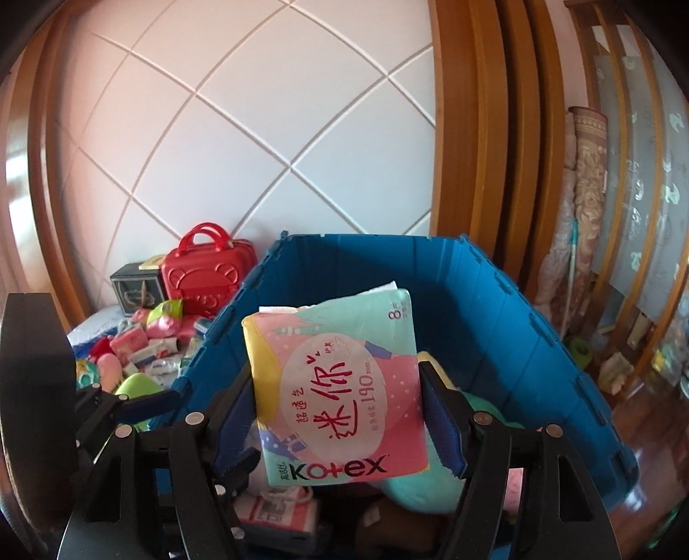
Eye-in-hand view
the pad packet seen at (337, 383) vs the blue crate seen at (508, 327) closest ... pad packet
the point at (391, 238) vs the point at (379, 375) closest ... point at (379, 375)
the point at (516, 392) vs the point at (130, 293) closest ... point at (516, 392)
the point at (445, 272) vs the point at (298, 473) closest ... point at (298, 473)
